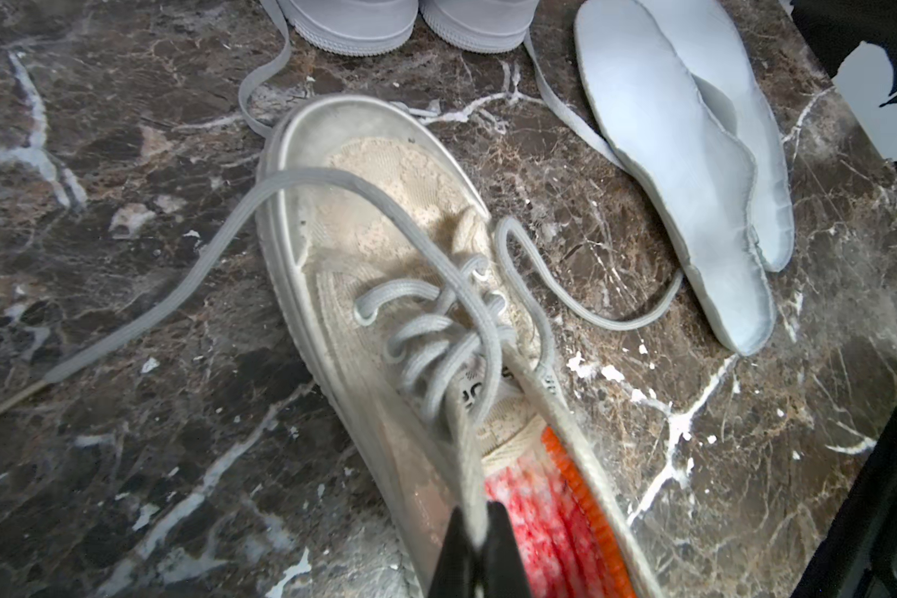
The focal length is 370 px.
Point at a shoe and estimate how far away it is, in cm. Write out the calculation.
Position in the image: (482, 25)
Edges: (428, 24), (529, 24)
Size in the image = 529 - 428 = 101 px
Physical size ≈ 6.2 cm
Distance = focal length · physical size / size in the image = 370 · 6.2 / 101 = 22.7 cm
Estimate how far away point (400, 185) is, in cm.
14.8
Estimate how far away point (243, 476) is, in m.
0.145
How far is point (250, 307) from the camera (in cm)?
16.0
